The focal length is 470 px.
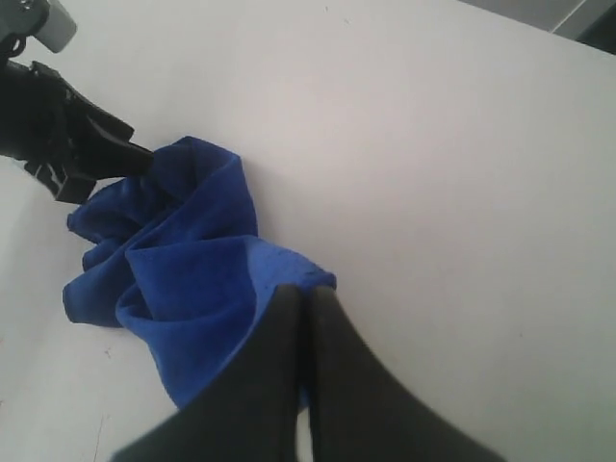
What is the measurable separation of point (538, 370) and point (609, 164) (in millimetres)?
238

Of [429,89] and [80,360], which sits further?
[429,89]

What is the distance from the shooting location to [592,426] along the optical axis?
436 mm

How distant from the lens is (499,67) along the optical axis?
542mm

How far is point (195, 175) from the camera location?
438 millimetres

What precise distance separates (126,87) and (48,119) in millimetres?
173

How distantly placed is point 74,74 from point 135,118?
7.8 centimetres

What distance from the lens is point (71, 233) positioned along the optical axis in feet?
1.464

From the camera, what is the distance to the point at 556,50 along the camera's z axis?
0.557 metres

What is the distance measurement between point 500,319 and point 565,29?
2.402 ft

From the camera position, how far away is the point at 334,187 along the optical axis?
0.482 m

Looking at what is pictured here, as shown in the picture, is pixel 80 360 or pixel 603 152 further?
pixel 603 152

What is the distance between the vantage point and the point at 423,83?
1.725 feet

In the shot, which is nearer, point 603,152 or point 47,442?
point 47,442

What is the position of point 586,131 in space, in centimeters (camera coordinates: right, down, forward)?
(30.8, -8.6, 52.7)

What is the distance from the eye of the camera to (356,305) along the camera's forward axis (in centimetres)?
45.1

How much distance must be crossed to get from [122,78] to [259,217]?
0.204 m

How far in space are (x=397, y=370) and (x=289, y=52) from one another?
34.4 centimetres

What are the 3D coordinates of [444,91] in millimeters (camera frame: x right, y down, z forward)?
(152, -129, 526)

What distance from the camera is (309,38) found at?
0.525 metres

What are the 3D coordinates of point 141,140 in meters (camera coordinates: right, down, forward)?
(-0.166, -0.069, 0.477)
